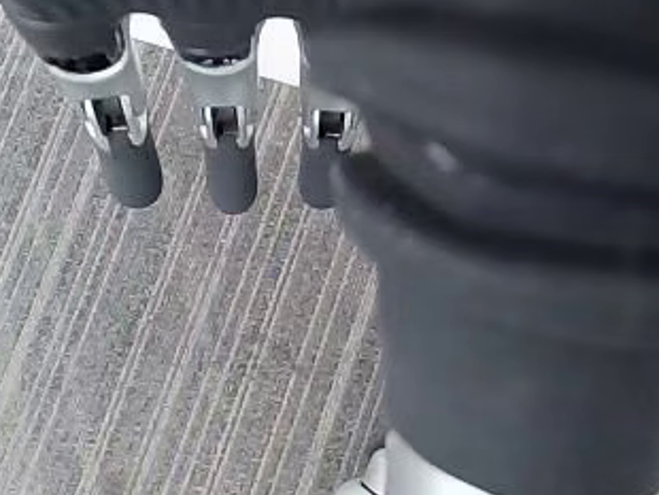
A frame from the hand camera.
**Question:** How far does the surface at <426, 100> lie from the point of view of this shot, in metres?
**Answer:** 0.054

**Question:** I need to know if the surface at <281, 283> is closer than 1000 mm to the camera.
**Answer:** yes

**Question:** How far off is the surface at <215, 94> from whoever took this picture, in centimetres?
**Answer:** 17.1

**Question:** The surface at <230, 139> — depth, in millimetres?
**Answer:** 198

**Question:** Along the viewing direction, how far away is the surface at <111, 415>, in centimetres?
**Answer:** 54.6

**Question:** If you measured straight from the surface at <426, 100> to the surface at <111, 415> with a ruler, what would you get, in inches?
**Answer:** 21.7

